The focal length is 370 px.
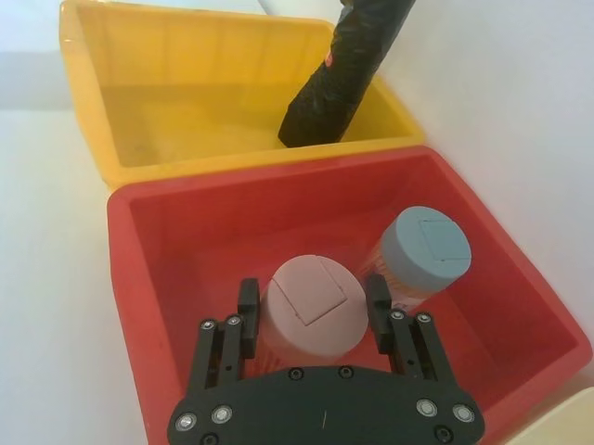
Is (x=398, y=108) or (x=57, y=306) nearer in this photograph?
(x=57, y=306)

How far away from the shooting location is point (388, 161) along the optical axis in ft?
0.862

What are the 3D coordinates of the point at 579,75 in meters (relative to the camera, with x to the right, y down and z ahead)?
(0.163, -0.085, 0.209)

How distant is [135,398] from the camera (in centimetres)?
19.4

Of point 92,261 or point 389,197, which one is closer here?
point 92,261

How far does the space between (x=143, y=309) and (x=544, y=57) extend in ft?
0.877

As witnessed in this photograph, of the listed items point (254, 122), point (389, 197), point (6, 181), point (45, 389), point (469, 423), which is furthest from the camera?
point (254, 122)

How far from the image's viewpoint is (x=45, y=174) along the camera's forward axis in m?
0.249

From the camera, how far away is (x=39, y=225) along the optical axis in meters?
0.230

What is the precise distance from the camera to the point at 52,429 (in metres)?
0.179

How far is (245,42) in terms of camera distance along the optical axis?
1.085 feet

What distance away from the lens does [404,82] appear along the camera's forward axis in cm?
31.9

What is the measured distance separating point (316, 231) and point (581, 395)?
183 millimetres

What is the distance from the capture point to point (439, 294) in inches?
11.07

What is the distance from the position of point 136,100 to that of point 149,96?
0.49 inches

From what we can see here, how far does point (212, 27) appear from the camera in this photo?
1.009 ft

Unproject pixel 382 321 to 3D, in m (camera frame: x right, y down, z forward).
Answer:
(0.035, 0.042, 0.153)

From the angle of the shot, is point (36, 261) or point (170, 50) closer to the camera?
point (36, 261)

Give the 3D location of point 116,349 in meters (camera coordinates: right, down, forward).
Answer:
(-0.103, 0.072, 0.204)

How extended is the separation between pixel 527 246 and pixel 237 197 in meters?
0.200

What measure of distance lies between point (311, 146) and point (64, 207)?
0.556 feet

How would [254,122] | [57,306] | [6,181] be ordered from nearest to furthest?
1. [57,306]
2. [6,181]
3. [254,122]

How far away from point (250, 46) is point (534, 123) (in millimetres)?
243
